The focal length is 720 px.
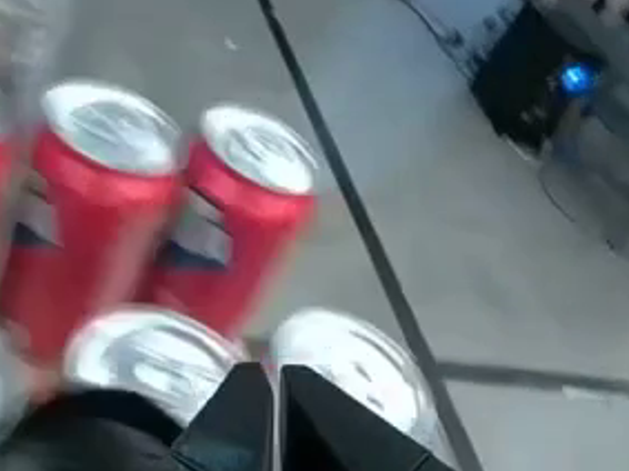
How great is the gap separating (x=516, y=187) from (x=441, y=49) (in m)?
1.101

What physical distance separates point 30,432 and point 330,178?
7.728ft

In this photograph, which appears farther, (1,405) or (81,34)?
(81,34)

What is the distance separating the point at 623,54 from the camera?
3.148m

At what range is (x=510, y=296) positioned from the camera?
7.924 ft

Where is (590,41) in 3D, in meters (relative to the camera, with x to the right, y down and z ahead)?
(1.094, -0.779, 3.125)

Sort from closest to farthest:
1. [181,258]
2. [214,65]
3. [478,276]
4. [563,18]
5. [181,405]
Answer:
[181,405] → [181,258] → [478,276] → [214,65] → [563,18]

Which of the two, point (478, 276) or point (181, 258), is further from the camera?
point (478, 276)

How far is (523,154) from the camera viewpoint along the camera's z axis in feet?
10.722

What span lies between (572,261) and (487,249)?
0.396 m

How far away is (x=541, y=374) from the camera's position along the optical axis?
2183 mm

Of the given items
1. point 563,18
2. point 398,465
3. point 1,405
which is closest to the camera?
point 398,465

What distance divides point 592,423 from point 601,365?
28.8 centimetres

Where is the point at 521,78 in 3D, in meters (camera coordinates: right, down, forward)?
(0.860, -0.660, 3.248)

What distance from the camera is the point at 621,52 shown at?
3161 millimetres

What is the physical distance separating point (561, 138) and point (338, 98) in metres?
1.053

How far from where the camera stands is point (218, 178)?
297mm

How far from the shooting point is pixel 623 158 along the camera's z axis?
3.304 m

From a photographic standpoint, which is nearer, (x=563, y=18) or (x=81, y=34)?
(x=81, y=34)

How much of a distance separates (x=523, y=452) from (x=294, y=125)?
134.2 cm

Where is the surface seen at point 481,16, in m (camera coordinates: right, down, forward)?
(0.913, -1.223, 4.285)

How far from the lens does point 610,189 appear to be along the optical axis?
329.1cm

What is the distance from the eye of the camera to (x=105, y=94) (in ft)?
0.949
